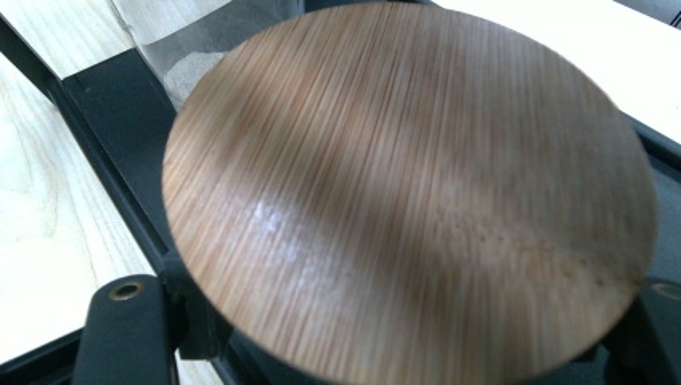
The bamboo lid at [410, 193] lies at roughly 6 centimeters from the camera.
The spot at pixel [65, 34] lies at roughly 22 centimeters from the camera.
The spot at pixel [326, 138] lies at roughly 7 centimeters from the camera.
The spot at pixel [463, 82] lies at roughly 8 centimeters from the camera.
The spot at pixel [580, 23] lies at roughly 23 centimeters from the camera.
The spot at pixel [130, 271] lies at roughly 14 centimeters from the camera.
